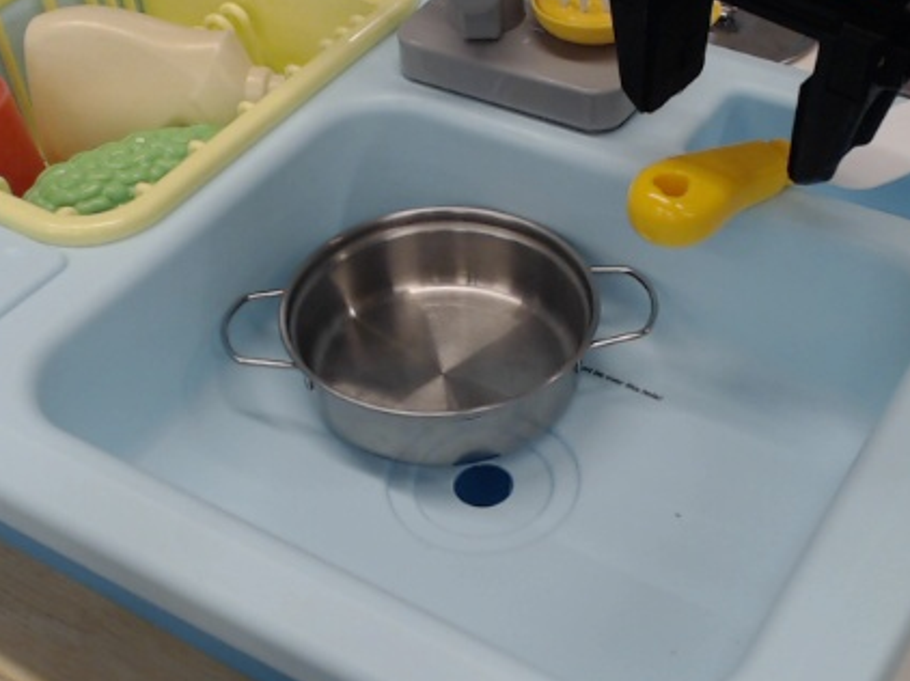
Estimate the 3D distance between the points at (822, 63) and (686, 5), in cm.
5.6
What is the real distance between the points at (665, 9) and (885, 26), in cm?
6.6
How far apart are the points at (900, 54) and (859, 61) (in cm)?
1.1
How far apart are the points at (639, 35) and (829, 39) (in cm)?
5.8
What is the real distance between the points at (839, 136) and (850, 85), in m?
0.016
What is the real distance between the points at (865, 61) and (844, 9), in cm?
1.7
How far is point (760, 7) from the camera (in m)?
0.330
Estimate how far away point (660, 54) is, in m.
0.360
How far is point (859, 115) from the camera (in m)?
0.320
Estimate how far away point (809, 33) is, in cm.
32.5
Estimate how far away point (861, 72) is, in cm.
30.9
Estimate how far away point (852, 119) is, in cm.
32.1
